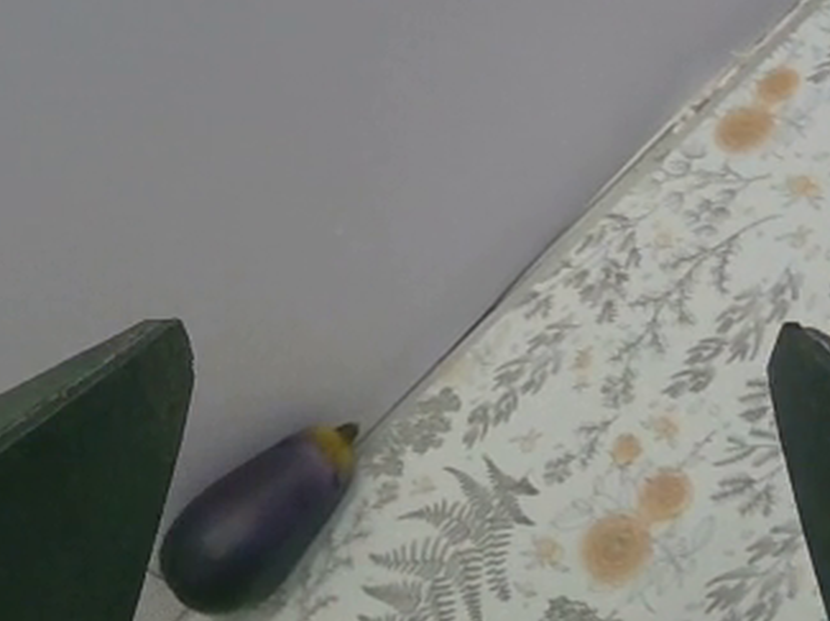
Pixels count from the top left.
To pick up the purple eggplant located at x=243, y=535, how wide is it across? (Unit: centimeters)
About 7.0 cm.
